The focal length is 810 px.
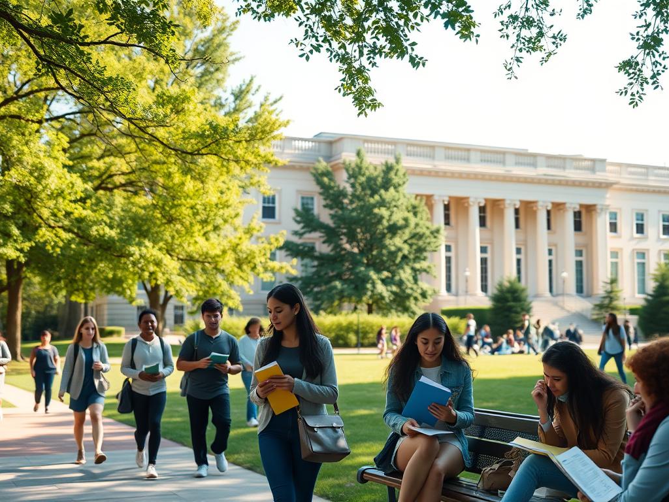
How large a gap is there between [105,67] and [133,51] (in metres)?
16.7

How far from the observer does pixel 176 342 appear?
4763 cm

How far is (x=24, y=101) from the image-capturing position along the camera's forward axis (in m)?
19.8

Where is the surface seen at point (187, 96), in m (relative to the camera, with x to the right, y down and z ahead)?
(-3.11, -3.26, 17.24)

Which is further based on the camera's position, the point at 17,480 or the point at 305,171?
the point at 305,171

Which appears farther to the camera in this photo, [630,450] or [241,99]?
[241,99]

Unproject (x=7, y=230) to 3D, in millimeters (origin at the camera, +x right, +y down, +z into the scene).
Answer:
(-8659, -545, 21829)

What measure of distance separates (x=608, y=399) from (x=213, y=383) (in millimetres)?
4846

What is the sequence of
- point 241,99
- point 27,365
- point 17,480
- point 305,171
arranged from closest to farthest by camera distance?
1. point 17,480
2. point 27,365
3. point 241,99
4. point 305,171

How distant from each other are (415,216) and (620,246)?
23.8 metres

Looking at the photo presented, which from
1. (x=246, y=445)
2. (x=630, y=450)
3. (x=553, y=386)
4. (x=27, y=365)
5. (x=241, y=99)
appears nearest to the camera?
(x=630, y=450)

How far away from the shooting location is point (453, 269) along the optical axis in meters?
60.3

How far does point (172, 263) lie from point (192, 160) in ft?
37.3

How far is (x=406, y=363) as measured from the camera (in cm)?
577

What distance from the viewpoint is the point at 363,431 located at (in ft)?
39.3

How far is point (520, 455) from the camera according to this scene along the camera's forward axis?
5.59 m

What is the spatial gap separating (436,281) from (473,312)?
654cm

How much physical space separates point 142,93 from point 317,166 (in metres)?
30.8

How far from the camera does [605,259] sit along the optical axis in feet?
208

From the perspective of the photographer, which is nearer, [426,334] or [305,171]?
[426,334]

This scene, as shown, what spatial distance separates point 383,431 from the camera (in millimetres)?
11888

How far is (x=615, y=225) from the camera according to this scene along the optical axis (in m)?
66.0

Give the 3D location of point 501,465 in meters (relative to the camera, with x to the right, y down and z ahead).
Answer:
(1.13, 1.45, 5.45)
